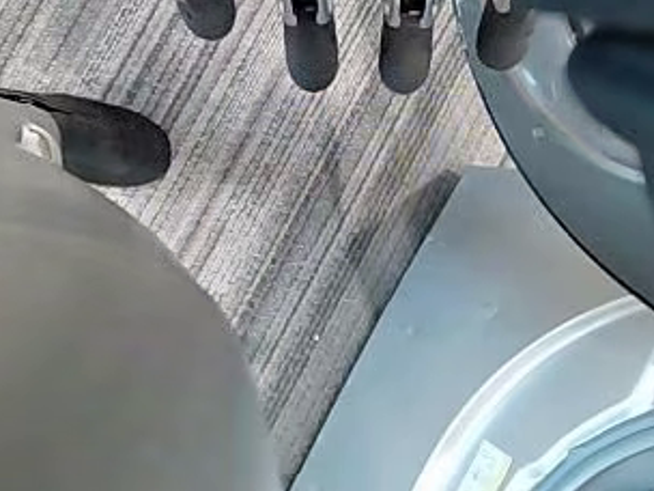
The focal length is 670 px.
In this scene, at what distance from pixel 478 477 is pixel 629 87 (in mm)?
427

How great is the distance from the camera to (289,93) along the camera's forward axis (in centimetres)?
59.7

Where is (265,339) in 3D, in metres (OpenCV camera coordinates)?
(-0.056, 0.087, 0.632)

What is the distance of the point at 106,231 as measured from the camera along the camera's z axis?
19.5cm

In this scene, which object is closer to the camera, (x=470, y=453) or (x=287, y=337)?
(x=470, y=453)

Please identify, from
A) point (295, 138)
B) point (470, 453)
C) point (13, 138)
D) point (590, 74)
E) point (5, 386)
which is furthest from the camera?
point (295, 138)

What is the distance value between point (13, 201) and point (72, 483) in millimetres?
100

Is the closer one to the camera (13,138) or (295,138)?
(13,138)

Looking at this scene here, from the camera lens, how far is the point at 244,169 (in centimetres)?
59.6

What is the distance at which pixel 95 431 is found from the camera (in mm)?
125

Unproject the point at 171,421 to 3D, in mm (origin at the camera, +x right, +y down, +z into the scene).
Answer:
(-31, 35, 139)

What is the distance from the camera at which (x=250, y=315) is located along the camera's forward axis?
0.622 meters

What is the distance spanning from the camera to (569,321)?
0.446m

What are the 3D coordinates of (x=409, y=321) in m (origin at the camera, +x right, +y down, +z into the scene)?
(0.073, 0.067, 0.587)

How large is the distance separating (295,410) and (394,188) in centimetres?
23.3

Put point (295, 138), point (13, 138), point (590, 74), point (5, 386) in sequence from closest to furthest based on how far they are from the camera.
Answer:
point (590, 74)
point (5, 386)
point (13, 138)
point (295, 138)

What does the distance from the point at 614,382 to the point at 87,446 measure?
1.220 feet

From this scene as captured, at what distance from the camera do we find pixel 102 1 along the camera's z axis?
1.772 feet

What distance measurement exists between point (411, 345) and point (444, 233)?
0.110m

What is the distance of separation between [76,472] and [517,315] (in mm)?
409

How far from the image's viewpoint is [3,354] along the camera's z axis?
126 millimetres

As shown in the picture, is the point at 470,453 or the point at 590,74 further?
the point at 470,453

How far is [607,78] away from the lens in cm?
7.0
